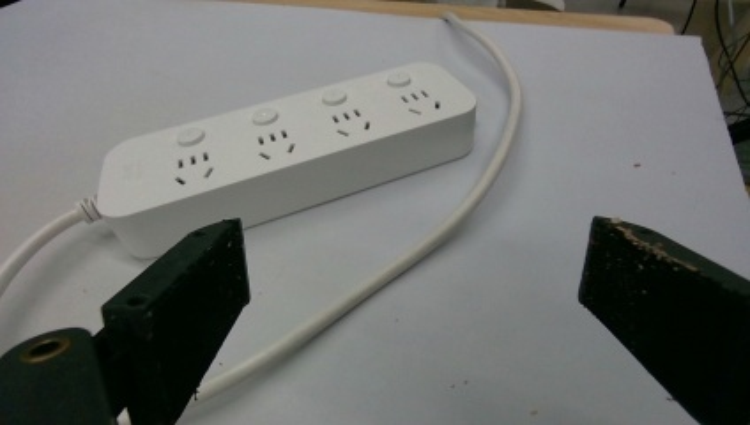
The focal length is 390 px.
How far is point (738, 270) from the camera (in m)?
0.166
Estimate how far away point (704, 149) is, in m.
0.223
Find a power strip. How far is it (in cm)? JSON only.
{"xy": [257, 163], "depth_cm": 19.2}
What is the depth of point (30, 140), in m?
0.285
